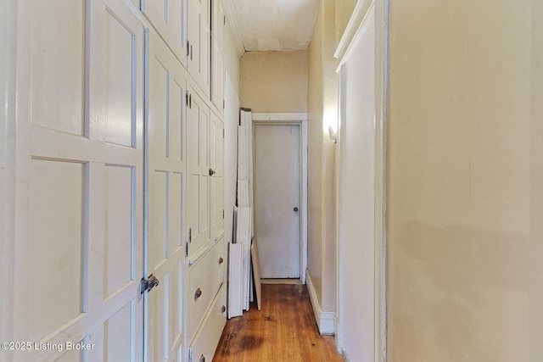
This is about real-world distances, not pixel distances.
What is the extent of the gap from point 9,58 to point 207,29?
179 cm

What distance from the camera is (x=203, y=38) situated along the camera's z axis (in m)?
1.92

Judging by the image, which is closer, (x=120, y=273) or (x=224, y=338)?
(x=120, y=273)

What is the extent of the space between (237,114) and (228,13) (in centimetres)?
101

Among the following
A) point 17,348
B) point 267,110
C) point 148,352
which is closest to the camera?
point 17,348

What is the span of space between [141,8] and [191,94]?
65cm

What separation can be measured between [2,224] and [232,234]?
2.56 metres

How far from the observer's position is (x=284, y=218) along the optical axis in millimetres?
3816

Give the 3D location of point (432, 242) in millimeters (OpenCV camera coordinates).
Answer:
(455, 175, 802)

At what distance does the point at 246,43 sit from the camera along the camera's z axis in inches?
133

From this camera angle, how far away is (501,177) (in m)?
0.56

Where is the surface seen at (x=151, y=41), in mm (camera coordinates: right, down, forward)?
(-456, -529, 1077)

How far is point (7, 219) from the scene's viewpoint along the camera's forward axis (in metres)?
0.49

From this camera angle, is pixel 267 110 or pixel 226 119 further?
pixel 267 110

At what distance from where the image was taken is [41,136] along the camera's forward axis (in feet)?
1.81

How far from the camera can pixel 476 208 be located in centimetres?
63

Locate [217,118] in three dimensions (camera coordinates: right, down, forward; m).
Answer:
(-0.45, -0.52, 2.37)

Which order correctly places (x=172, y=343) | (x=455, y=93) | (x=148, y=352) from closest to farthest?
(x=455, y=93), (x=148, y=352), (x=172, y=343)

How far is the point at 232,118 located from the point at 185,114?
1.52 metres

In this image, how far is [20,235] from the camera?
1.68 ft

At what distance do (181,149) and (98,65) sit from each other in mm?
753

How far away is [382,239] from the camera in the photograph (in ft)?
3.79

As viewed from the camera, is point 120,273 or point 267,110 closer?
point 120,273
